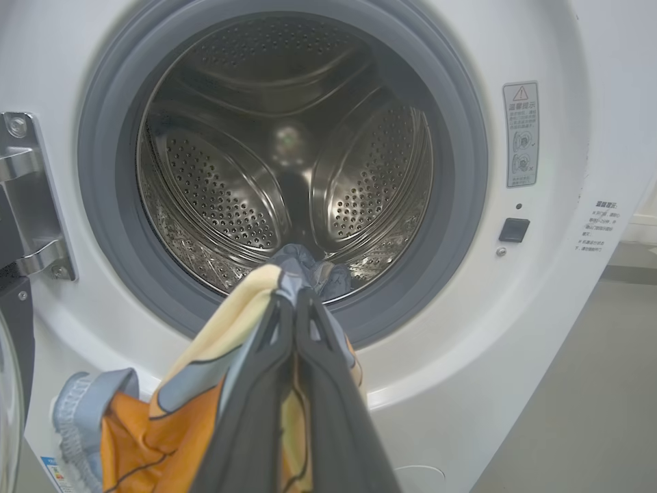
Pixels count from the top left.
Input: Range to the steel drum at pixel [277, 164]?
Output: 58.2 cm.
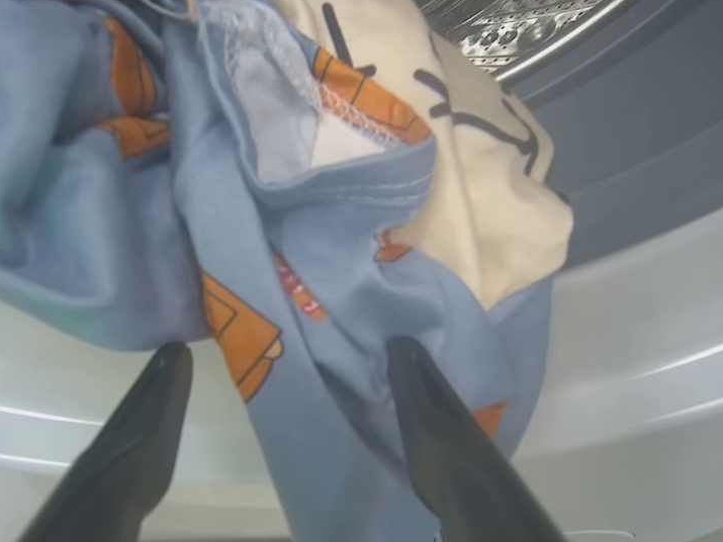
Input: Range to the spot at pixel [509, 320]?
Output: 11.9 cm.
